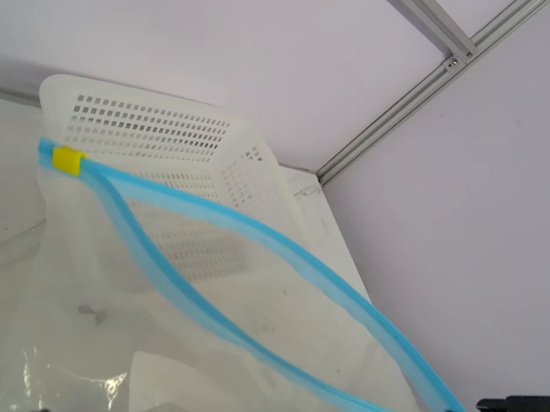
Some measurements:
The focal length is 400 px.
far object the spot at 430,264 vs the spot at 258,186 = the spot at 430,264
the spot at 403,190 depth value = 891 millimeters
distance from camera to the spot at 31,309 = 390 millimeters
